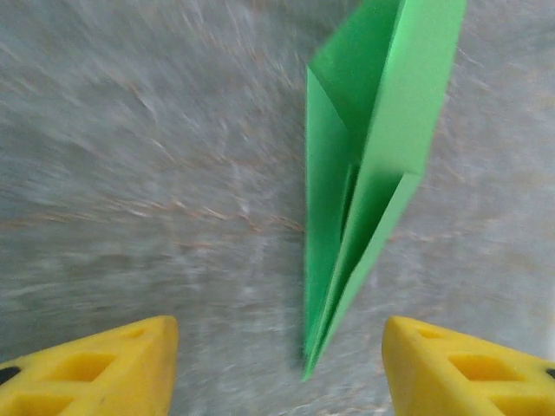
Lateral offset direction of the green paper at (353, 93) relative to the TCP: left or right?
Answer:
right
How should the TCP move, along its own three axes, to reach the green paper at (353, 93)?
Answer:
right: 0.031 meters, up: 0.052 meters and forward: 0.086 meters
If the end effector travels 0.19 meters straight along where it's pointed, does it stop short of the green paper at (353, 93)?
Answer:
no
